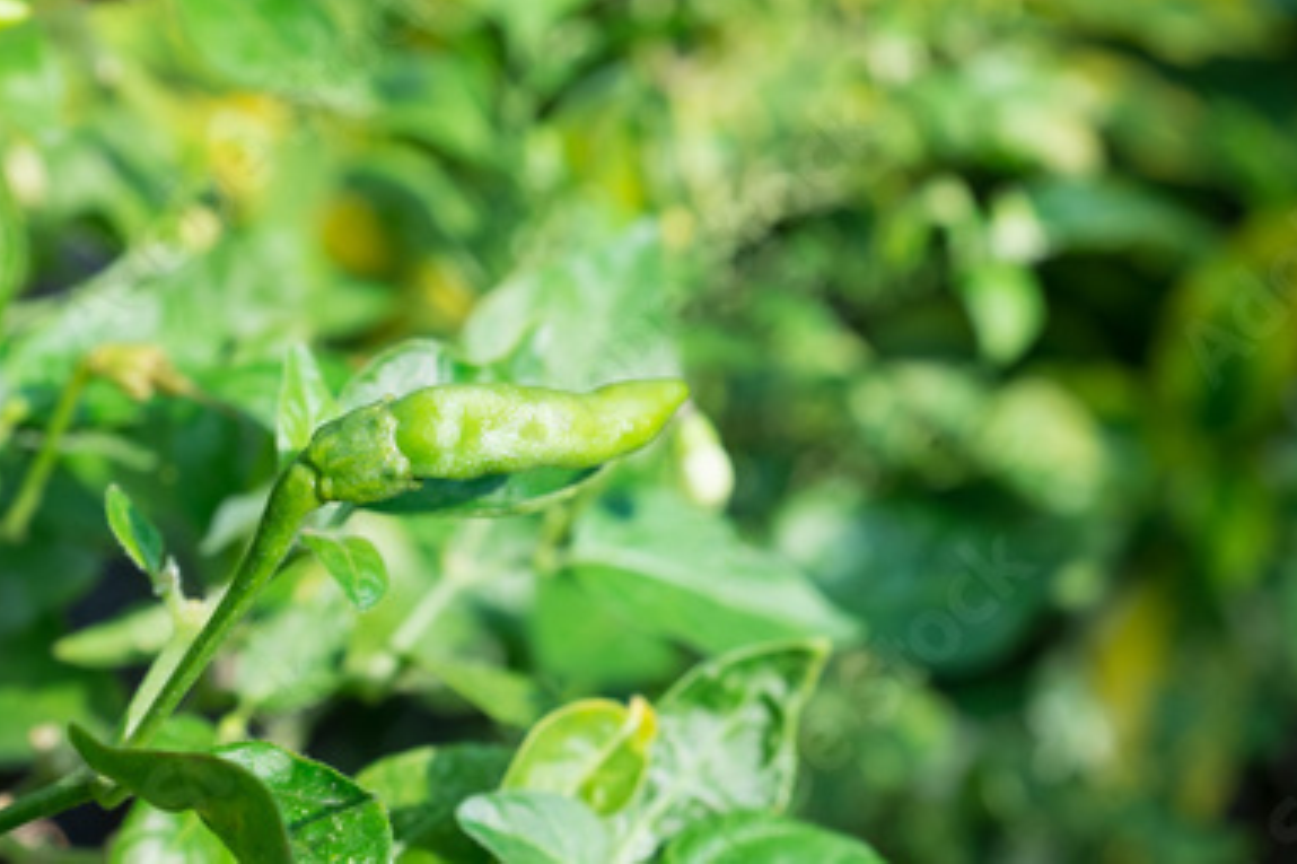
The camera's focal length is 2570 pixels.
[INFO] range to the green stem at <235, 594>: 21.0 cm
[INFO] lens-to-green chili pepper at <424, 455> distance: 21.0 cm
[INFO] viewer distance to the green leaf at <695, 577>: 28.8 cm
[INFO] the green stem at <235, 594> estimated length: 2.6 cm
